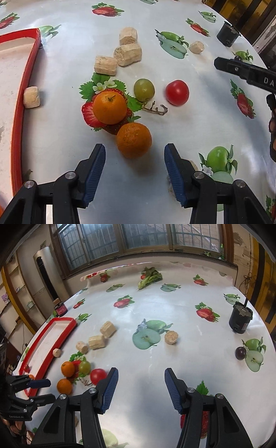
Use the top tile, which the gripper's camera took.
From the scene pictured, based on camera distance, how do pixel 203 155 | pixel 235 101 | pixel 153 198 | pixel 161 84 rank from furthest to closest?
pixel 235 101 → pixel 161 84 → pixel 203 155 → pixel 153 198

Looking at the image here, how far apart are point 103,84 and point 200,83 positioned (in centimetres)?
16.0

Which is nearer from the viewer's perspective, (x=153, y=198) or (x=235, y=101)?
(x=153, y=198)

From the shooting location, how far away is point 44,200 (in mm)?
60

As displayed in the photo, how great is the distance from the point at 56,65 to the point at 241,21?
156.3 cm

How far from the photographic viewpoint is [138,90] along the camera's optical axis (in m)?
0.170

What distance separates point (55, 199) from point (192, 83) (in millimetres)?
233

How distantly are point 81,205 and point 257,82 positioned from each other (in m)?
0.190

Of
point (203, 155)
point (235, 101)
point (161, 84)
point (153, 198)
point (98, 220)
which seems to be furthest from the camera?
point (235, 101)

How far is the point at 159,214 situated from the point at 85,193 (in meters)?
0.100

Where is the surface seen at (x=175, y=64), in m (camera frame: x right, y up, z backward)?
(0.064, 0.081, -0.236)

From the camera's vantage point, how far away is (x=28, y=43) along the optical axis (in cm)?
17.5

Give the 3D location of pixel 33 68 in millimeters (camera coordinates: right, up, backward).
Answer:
(-149, 61, -163)

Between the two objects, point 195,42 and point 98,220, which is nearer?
point 98,220

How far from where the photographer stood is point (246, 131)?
0.701 ft

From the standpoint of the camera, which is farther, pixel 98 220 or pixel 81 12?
pixel 81 12

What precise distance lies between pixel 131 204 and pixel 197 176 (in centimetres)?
8.4

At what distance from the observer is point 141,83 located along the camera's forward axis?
0.557 feet

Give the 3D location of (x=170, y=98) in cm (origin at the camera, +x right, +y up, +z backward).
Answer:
(4.0, 1.7, -18.2)

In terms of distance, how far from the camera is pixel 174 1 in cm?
44.2

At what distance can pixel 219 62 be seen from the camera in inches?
6.60

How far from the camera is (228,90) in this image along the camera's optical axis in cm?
24.8

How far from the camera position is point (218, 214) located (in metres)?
0.135
